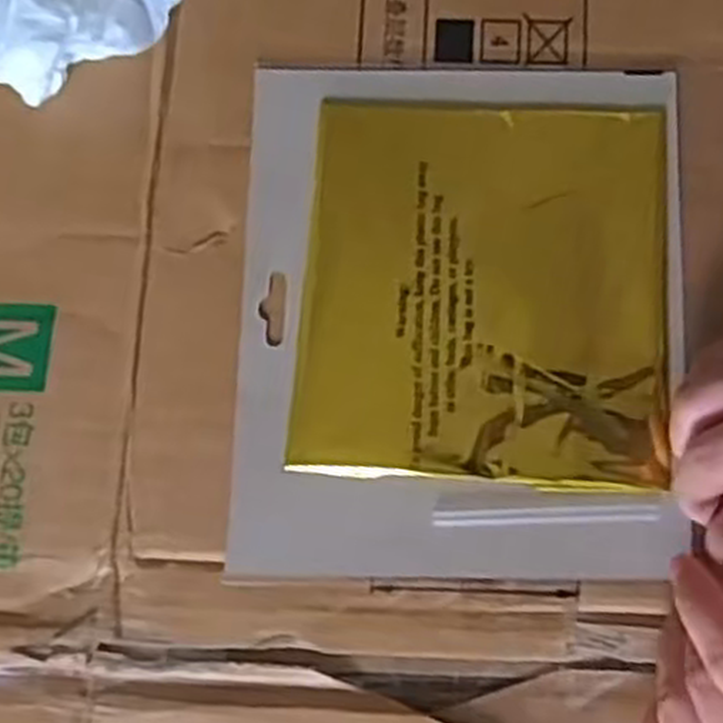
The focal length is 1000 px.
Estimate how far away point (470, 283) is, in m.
0.37
